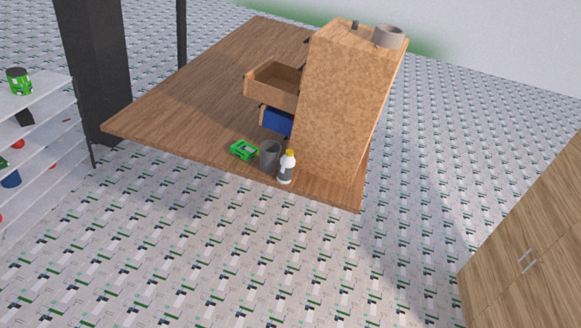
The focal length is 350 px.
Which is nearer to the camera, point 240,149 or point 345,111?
point 345,111

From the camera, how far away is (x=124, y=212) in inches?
82.93

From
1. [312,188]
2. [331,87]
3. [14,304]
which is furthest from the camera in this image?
[14,304]

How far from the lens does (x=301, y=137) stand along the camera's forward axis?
1.307 metres

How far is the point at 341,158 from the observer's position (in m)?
1.287

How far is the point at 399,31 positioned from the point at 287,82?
50.6 cm

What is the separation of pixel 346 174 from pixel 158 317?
115.4 centimetres

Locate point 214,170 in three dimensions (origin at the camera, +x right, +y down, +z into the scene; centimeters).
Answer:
(-55.4, 4.5, 253.6)

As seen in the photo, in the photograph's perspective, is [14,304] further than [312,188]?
Yes

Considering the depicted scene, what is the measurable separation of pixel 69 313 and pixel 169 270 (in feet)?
1.548

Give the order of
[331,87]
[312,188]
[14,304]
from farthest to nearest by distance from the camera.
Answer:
[14,304] > [312,188] > [331,87]

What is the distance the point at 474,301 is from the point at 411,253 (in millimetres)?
454

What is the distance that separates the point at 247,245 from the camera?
6.824 feet

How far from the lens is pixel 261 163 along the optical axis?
131.0 cm

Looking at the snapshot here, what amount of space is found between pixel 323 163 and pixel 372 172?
1.616 m

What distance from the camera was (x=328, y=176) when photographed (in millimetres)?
1357

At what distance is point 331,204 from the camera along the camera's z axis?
4.244ft

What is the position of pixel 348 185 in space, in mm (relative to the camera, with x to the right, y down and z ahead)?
(224, 82, 1342)

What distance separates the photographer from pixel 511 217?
177.8 cm

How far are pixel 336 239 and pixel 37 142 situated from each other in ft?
5.860

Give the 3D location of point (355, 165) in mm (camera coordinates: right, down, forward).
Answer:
(240, 4, 1279)

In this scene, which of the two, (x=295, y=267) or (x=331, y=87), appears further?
(x=295, y=267)

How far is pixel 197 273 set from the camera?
188.0 cm
